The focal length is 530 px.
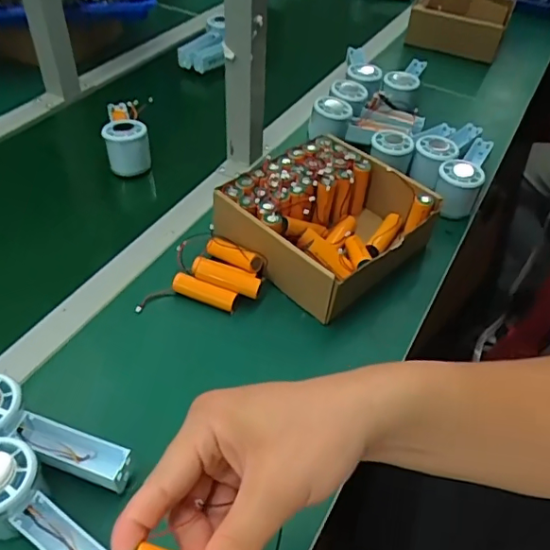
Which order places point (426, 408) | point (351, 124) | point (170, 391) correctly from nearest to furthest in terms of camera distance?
point (426, 408), point (170, 391), point (351, 124)

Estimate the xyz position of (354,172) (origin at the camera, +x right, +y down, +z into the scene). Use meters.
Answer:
(0.095, -0.122, 0.636)

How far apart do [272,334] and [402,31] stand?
2.911 feet

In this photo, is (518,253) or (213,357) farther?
(518,253)

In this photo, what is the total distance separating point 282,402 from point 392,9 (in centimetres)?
133.4

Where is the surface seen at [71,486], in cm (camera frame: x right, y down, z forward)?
(-16.3, 16.9, 42.8)

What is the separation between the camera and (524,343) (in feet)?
4.860

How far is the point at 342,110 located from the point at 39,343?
1.662 feet

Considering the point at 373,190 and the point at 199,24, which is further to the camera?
the point at 199,24

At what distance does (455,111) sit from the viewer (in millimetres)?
978

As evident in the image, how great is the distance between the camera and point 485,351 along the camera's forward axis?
4.989 ft

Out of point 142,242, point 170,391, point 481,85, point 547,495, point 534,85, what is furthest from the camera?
point 534,85

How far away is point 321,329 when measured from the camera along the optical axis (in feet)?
1.870

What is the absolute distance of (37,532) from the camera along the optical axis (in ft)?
1.265

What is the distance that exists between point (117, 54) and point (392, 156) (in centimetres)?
58.5

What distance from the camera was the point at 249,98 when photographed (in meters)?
0.675

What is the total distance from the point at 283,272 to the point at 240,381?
4.83 inches

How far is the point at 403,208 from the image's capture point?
667 millimetres

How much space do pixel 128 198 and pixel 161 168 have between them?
6.9 cm

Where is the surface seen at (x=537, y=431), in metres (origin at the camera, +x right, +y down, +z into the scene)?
(0.165, 0.099, 0.337)

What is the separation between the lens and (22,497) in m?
0.378

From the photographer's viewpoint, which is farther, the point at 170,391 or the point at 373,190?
the point at 373,190

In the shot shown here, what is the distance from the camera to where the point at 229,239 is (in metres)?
0.601
